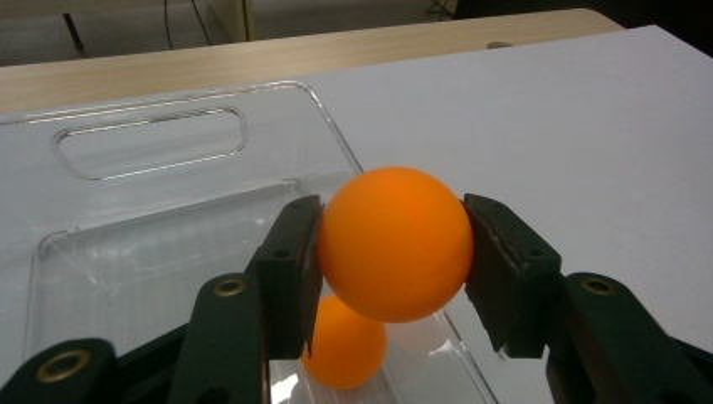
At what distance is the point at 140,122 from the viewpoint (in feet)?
0.558

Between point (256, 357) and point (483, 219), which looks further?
point (483, 219)

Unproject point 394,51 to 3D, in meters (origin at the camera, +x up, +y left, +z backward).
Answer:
(0.174, -0.043, -0.419)

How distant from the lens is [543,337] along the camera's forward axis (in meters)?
0.072

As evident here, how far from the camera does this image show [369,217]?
0.072 metres

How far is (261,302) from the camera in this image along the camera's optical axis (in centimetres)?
6.7

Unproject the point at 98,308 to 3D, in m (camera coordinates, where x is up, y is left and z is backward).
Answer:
(-0.055, 0.133, -0.186)

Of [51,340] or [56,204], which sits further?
[56,204]

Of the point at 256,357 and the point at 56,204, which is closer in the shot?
the point at 256,357

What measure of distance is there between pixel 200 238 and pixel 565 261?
0.233 metres

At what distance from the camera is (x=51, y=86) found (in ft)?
1.031

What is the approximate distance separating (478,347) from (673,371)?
0.530 feet

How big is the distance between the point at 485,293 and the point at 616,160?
31.1 centimetres

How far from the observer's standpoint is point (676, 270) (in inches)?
9.76

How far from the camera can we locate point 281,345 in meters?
0.074

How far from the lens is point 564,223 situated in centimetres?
26.1
